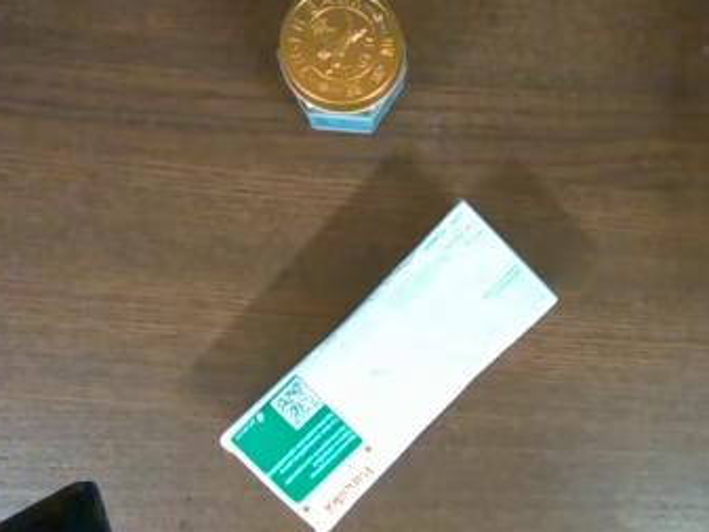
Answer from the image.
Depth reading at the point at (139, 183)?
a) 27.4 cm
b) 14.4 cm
a
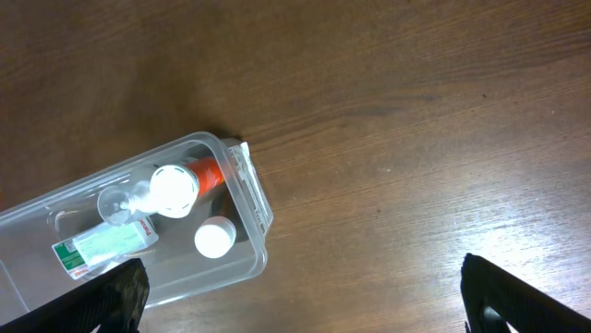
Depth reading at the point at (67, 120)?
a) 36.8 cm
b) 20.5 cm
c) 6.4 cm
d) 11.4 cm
a
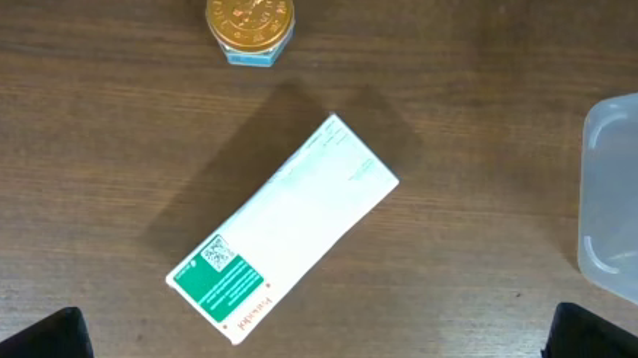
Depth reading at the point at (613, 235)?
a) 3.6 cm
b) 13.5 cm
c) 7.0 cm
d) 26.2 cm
d
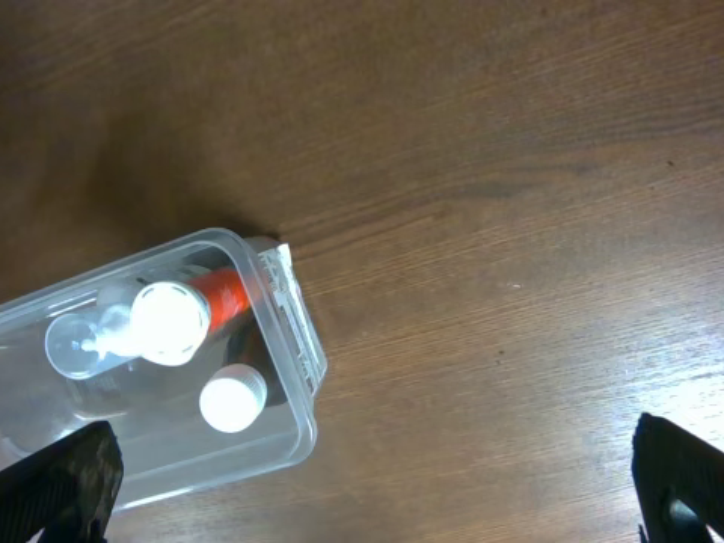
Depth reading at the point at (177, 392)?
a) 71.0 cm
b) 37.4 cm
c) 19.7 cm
b
